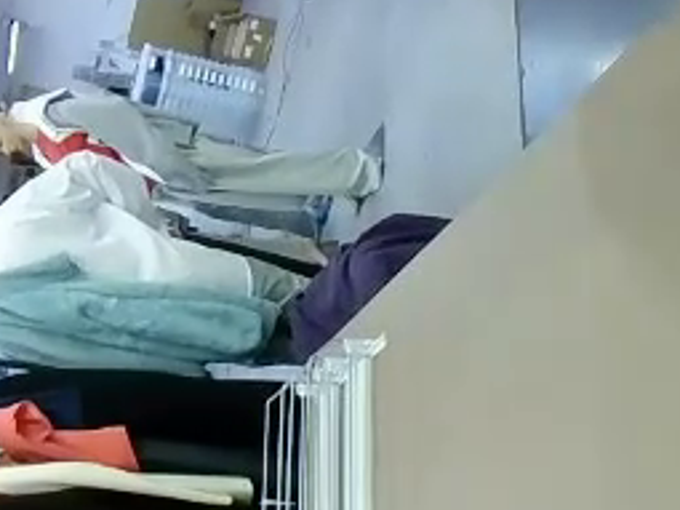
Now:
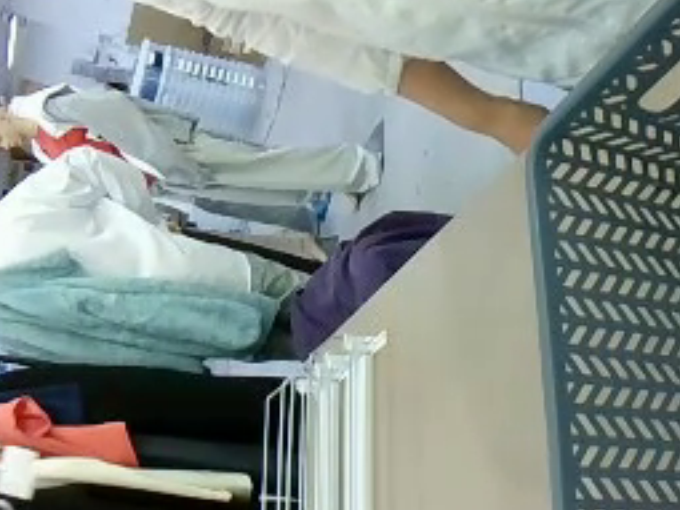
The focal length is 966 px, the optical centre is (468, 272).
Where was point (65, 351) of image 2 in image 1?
[66, 355]
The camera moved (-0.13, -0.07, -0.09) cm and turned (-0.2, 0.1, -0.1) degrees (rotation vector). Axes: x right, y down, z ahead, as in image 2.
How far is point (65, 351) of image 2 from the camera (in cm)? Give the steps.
Match in image 1: (66, 355)
Lens distortion: too large to triangulate
Depth ≈ 222.8 cm
